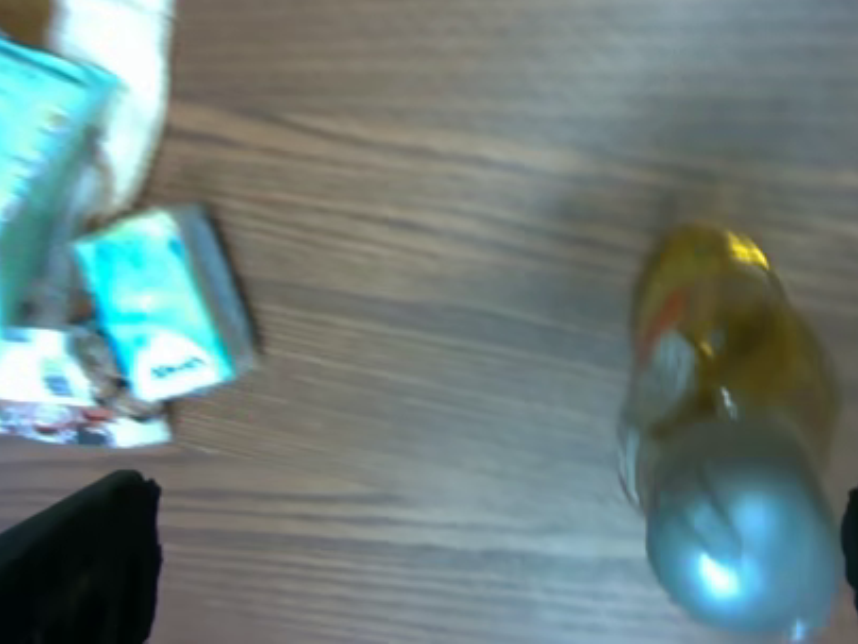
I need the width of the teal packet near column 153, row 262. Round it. Around 2 inches across.
